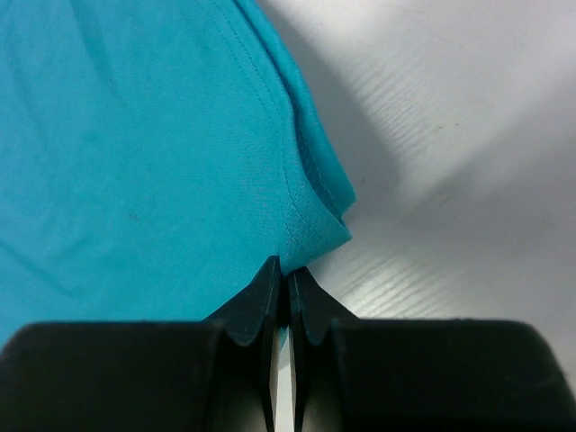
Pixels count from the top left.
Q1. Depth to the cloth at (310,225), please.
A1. 5.9 inches

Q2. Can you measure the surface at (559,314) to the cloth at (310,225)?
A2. 4.3 inches

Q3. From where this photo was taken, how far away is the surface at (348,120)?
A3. 6.4 inches

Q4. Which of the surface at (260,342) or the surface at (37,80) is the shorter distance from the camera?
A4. The surface at (260,342)

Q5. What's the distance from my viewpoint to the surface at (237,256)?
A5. 7.6 inches

